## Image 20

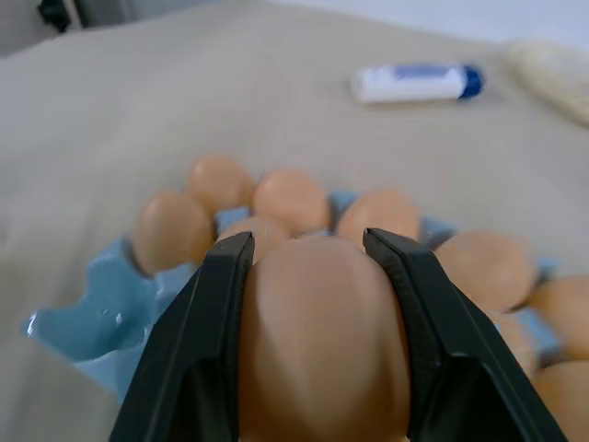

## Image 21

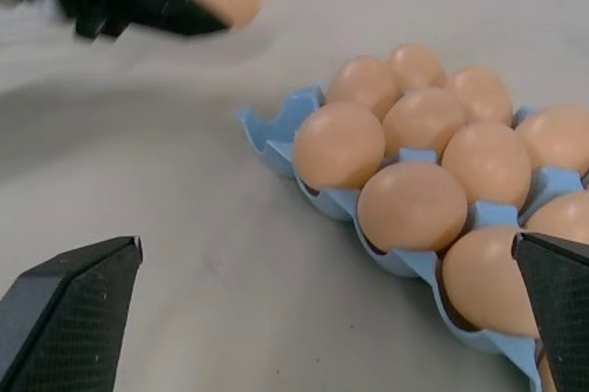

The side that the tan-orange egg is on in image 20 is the left.
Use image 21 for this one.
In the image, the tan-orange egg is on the right.
